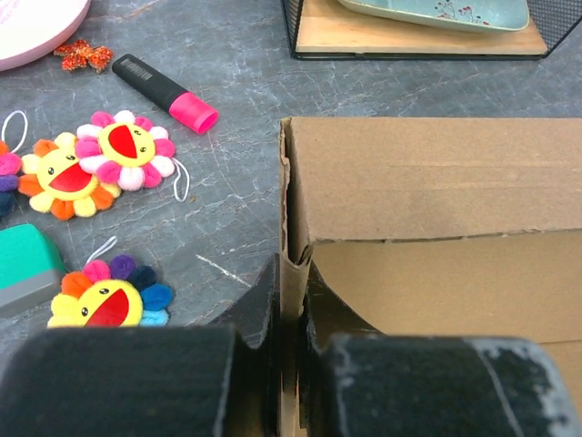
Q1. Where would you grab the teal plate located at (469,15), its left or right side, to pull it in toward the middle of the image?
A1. Left.

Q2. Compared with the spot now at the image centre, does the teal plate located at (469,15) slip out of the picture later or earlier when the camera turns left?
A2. Earlier.

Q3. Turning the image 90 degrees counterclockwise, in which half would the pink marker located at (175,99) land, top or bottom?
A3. Bottom.

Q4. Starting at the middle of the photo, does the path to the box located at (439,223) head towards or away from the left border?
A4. Away from.

